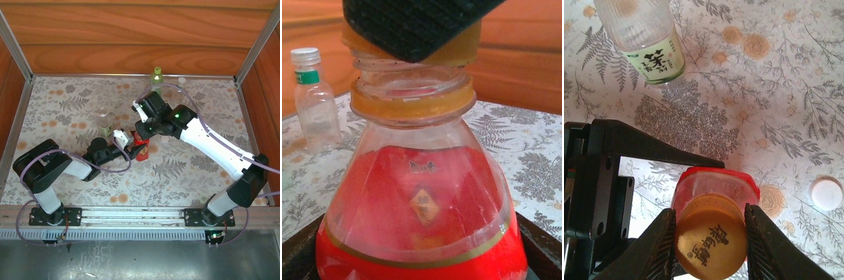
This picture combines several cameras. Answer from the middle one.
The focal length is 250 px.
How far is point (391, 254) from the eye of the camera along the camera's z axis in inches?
2.43

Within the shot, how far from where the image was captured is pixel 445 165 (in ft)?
0.24

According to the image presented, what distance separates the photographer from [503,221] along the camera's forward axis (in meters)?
0.07

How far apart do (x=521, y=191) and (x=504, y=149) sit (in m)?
0.10

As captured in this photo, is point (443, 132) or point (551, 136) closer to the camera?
point (443, 132)

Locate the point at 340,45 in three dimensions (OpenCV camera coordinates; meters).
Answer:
(-0.224, -0.258, 0.680)

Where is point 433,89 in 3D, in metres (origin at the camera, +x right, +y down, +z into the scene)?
(0.003, -0.014, 0.071)

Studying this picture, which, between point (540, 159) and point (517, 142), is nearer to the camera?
point (540, 159)

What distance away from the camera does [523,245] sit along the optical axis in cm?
7.6

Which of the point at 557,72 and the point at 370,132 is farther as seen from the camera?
the point at 557,72

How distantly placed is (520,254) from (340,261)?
0.165ft

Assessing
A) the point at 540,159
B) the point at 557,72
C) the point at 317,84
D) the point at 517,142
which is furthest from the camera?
the point at 557,72

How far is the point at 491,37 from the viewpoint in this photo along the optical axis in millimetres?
598

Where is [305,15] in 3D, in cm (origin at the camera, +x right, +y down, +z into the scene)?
(-27.1, -29.0, 57.4)

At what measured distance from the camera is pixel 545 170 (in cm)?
37.8

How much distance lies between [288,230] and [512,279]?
28.0 cm

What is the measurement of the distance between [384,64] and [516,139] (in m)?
0.43

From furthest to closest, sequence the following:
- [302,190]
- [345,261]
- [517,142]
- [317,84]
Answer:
1. [517,142]
2. [317,84]
3. [302,190]
4. [345,261]

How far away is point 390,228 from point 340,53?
713 mm

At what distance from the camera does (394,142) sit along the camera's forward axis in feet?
0.24

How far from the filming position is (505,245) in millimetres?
70

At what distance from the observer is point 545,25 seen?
536 mm
